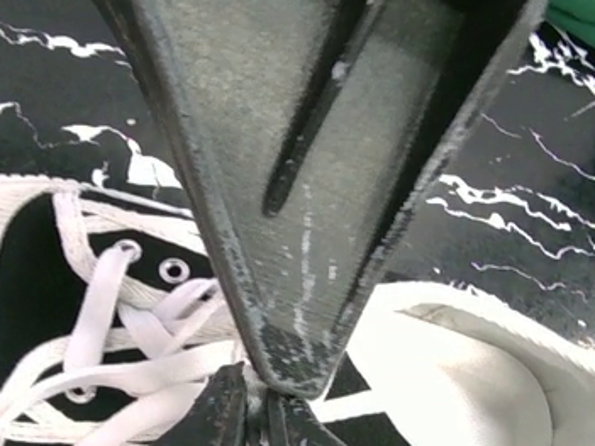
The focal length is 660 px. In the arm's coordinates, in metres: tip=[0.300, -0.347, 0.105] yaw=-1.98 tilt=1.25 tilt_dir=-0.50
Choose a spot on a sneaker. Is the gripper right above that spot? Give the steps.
Sneaker: pixel (24, 326)
Spot straight below the gripper: (261, 388)
Error right in the image ~ -0.056 m
Error up in the image ~ 0.025 m
Image right, in the arm's axes = (cos(yaw), sin(yaw)) = (cos(-1.98), sin(-1.98)) = (-0.398, -0.917)
Image up, in the arm's axes = (-sin(yaw), cos(yaw)) = (0.917, -0.398)
Move = error right * image right + error up * image up = -0.056 * (-0.398, -0.917) + 0.025 * (0.917, -0.398) = (0.045, 0.041) m
New position = tip + move = (0.300, -0.347) + (0.045, 0.041) = (0.345, -0.306) m
Distance to move = sqrt(0.045**2 + 0.041**2) = 0.061 m
Lined up (within 0.02 m)? 0.061 >= 0.02, so no
